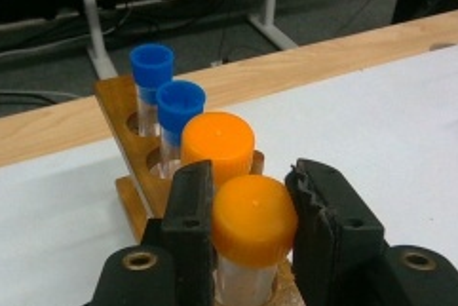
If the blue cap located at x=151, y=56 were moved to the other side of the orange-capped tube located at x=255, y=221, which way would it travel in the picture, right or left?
Right.
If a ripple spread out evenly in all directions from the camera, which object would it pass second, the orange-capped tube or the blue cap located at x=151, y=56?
The blue cap.
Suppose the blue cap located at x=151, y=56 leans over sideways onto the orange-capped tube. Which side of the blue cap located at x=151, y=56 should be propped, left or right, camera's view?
Right.
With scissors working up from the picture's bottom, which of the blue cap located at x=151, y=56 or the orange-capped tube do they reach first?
The orange-capped tube.
